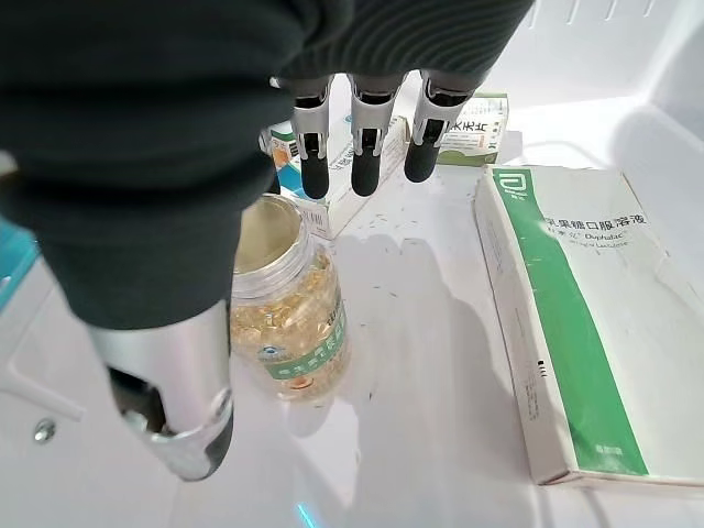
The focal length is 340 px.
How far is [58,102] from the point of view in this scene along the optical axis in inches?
1.55

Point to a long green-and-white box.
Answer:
[578,319]

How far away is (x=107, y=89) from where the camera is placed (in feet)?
0.134
